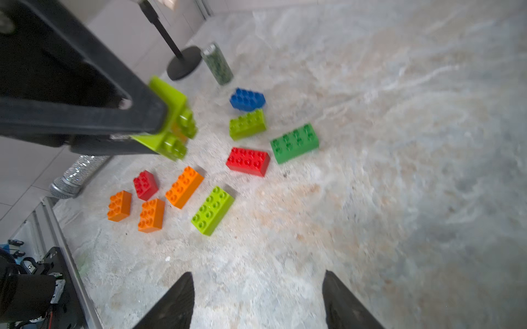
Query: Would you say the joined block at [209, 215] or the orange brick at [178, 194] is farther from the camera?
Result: The orange brick
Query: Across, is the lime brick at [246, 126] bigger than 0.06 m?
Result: No
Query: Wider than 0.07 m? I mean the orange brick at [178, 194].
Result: No
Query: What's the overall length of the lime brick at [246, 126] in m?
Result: 0.067 m
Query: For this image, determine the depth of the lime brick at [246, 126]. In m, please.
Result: 0.329 m
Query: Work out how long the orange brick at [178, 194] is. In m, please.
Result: 0.064 m
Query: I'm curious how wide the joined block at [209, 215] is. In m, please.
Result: 0.036 m
